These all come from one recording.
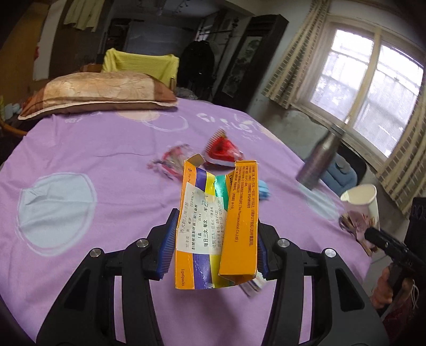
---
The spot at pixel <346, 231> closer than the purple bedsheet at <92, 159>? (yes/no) no
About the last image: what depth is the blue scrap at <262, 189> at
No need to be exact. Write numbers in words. thirty-two centimetres
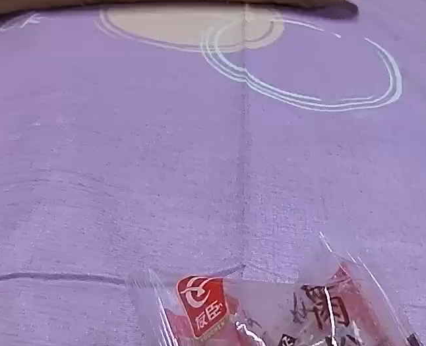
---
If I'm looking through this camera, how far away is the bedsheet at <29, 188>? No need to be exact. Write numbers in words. seventeen centimetres
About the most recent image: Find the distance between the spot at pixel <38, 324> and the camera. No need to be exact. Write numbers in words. twelve centimetres
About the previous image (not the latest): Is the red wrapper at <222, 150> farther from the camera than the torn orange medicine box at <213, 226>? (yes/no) yes
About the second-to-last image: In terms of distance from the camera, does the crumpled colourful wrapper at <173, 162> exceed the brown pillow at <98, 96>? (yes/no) no
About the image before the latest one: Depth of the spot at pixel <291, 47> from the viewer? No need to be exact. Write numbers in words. one hundred seven centimetres
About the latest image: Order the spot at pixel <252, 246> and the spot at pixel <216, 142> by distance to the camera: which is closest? the spot at pixel <252, 246>
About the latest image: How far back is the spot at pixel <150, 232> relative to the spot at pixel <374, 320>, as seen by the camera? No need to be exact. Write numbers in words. four centimetres
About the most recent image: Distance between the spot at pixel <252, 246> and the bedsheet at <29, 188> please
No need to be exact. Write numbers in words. ten centimetres
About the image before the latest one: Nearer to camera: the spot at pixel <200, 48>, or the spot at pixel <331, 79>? the spot at pixel <331, 79>
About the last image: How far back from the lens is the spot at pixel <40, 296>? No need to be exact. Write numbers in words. thirteen centimetres
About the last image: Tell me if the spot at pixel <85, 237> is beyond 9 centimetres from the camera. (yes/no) yes
